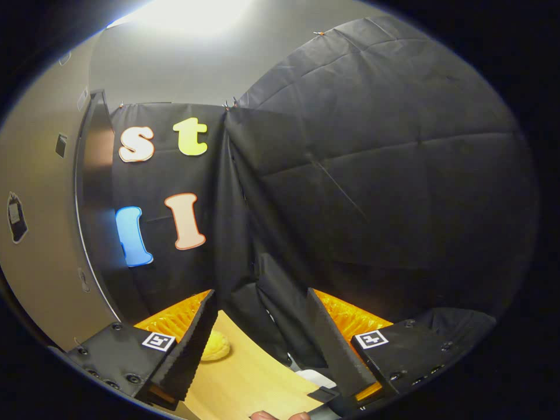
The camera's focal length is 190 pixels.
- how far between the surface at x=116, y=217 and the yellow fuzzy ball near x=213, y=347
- 28.4 inches
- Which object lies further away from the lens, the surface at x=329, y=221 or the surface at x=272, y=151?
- the surface at x=272, y=151
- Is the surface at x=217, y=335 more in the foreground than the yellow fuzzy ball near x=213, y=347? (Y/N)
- N
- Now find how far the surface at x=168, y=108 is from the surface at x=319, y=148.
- 37.5 inches
